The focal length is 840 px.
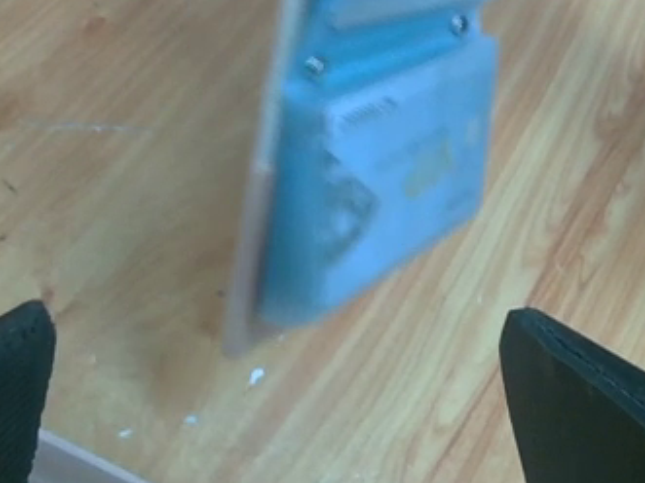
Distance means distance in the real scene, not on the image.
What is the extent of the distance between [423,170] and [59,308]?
0.126 m

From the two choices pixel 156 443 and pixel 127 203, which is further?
pixel 127 203

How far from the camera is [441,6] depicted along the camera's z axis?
21.6 centimetres

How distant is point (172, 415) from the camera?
268 mm

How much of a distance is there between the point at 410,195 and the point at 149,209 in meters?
0.106

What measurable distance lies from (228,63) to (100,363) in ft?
0.406

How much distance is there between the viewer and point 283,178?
7.54 inches

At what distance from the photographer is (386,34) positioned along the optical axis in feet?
0.665

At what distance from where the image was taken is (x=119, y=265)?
0.913ft

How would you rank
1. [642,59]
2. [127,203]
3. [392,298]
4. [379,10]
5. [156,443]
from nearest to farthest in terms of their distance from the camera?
[379,10], [156,443], [127,203], [392,298], [642,59]

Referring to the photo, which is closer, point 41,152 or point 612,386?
point 612,386

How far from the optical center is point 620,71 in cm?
38.1

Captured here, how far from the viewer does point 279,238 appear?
199mm

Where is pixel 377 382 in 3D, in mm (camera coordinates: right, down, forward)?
(18, 49, 294)

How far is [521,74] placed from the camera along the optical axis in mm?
362

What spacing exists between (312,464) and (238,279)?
0.096 meters

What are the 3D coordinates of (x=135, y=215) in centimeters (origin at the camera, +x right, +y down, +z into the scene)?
(-6.5, -0.9, 28.6)

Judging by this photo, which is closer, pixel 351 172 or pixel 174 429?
pixel 351 172

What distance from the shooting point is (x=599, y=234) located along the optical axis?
13.64 inches

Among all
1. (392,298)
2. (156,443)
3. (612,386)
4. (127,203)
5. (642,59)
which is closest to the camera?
(612,386)

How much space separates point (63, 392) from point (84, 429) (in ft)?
0.044

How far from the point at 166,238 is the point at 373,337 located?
0.080 m

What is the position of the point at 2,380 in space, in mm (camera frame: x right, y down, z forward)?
(-47, 20, 121)
